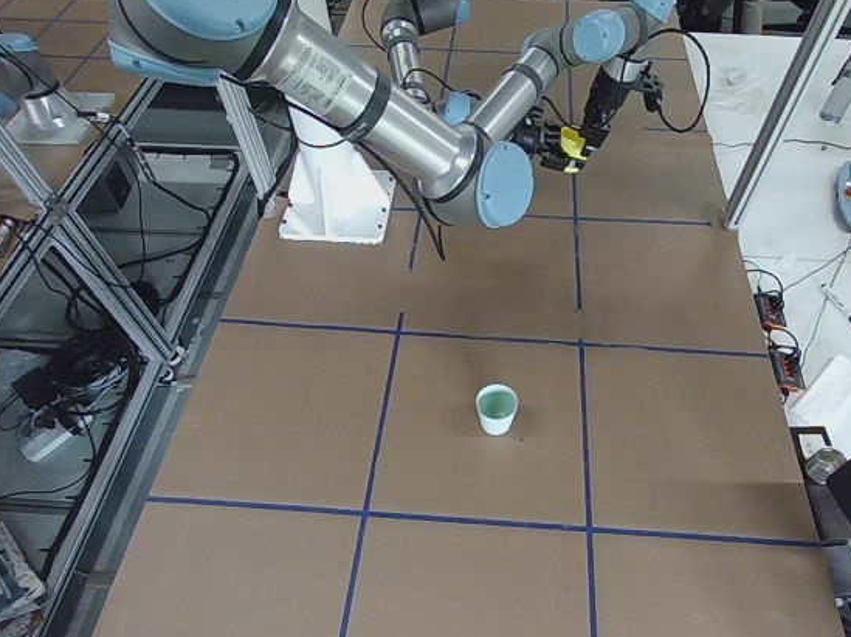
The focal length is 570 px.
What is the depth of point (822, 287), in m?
1.457
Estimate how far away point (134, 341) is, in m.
2.014
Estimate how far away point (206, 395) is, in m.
1.154
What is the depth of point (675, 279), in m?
1.345
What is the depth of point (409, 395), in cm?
116.1
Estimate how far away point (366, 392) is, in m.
1.163
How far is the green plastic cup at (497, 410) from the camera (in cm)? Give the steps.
Actual span ≈ 10.2 cm
Opposite edges: (497, 383), (497, 436)
Span in the image = 436 - 383 = 53 px
Distance from the camera = focal length * actual span / span in the image = 570 * 10.2 / 53 = 109.7 cm
